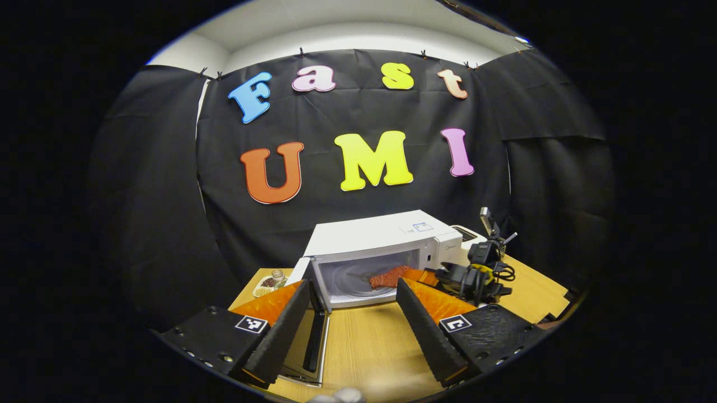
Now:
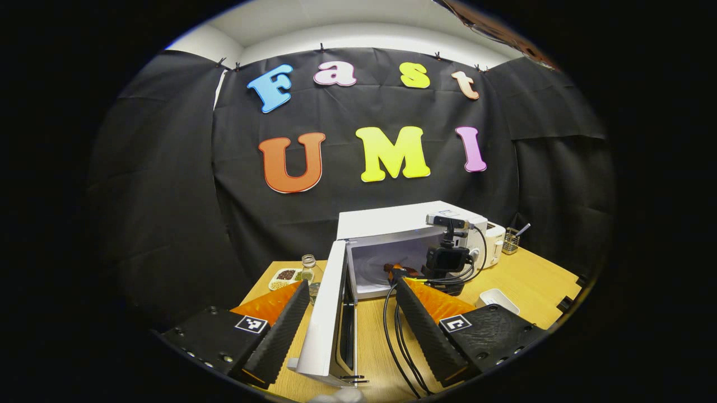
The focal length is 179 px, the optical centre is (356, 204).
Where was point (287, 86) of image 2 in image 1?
[266, 95]
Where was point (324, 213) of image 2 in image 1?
[305, 223]
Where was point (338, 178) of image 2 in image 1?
[318, 187]
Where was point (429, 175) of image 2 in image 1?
[412, 181]
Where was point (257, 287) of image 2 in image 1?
[243, 294]
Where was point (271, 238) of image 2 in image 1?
[257, 246]
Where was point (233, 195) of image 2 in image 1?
[220, 206]
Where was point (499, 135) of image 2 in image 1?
[489, 135]
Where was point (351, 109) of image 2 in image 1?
[330, 116]
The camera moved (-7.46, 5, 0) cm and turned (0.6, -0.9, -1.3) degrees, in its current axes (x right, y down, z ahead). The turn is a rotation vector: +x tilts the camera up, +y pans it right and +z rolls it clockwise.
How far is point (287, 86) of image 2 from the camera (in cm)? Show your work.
Same point in image 1: (266, 95)
Lens distortion: too large to triangulate
Depth by eye ≈ 65.4 cm
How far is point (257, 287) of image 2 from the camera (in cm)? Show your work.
Same point in image 1: (243, 294)
Lens distortion: too large to triangulate
Depth by eye ≈ 48.7 cm
